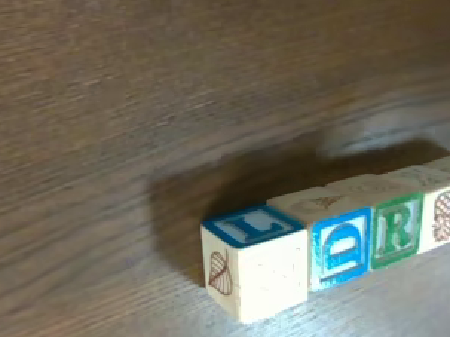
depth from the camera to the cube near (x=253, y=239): 16.9 centimeters.
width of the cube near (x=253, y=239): 3.9 centimeters.
